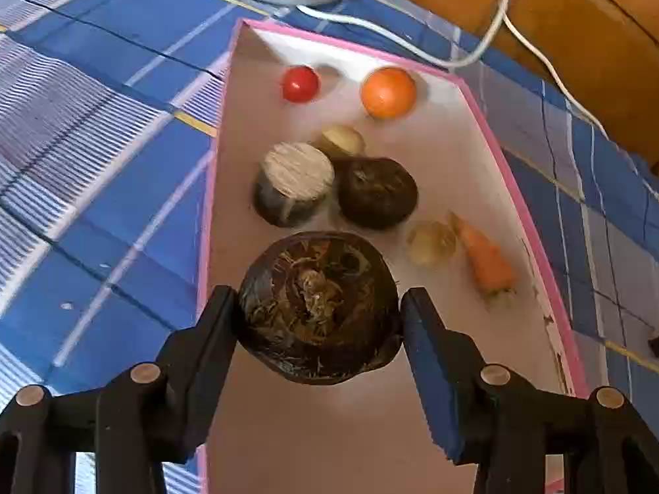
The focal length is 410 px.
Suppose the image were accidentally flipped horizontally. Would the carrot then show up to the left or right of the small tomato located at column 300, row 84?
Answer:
left
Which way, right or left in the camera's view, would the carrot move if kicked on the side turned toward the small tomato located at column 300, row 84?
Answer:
right
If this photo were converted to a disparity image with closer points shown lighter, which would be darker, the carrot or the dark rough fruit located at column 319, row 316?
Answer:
the carrot
